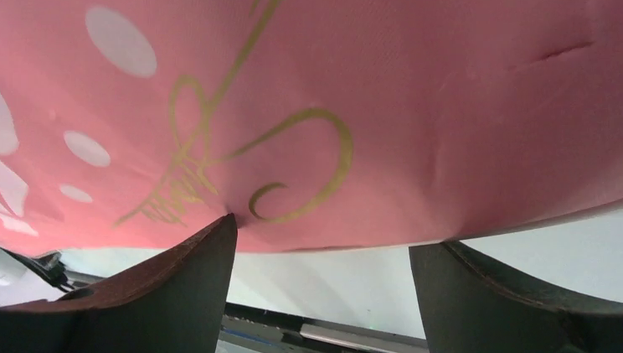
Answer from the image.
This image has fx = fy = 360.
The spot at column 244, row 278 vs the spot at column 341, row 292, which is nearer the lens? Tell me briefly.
the spot at column 341, row 292

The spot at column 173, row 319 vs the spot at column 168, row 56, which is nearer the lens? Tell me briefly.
the spot at column 173, row 319

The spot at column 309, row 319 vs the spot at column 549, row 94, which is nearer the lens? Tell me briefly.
the spot at column 549, row 94

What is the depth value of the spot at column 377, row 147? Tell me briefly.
Close to 10.7 cm.

